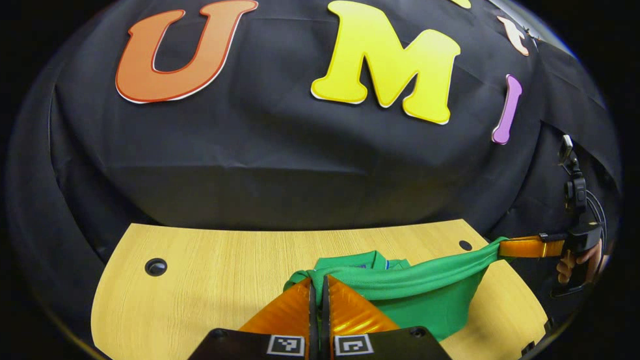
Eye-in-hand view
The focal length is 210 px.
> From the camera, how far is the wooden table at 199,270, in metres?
0.320 metres.
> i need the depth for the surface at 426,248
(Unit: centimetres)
Approximately 47.9 centimetres.
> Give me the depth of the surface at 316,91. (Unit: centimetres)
36.0 centimetres, roughly.
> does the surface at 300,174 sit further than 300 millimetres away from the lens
Yes
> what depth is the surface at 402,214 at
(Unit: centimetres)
I'd say 55.9 centimetres.
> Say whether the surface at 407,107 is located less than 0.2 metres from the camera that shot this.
No
